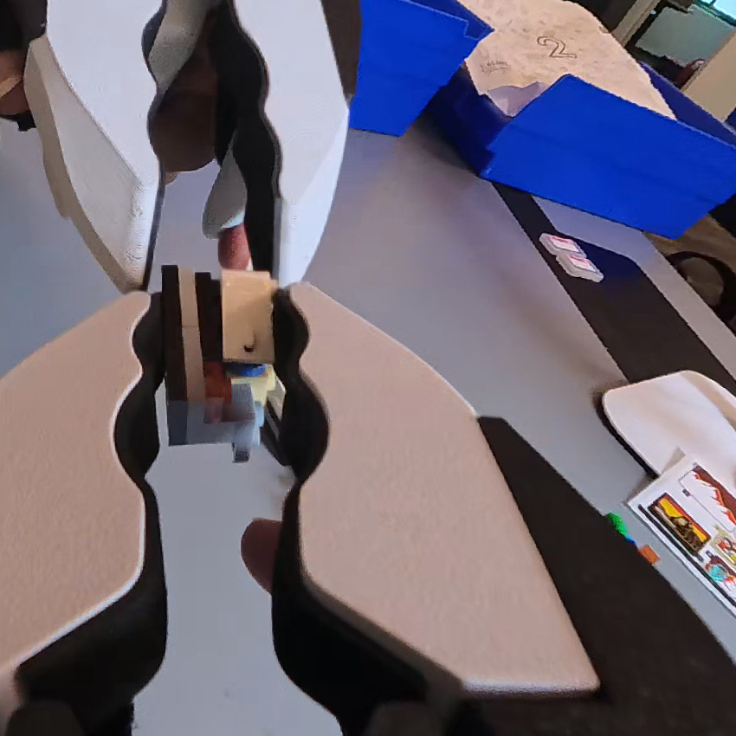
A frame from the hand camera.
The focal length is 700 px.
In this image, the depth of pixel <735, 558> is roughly 15.2 in.
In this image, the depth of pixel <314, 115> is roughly 6.5 in.
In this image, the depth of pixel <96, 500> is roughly 3.0 in.
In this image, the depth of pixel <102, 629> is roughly 2.6 in.
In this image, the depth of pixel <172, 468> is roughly 9.2 in.
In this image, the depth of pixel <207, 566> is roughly 8.5 in.
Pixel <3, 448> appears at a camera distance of 3.2 in.
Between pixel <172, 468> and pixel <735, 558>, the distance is 11.3 in.
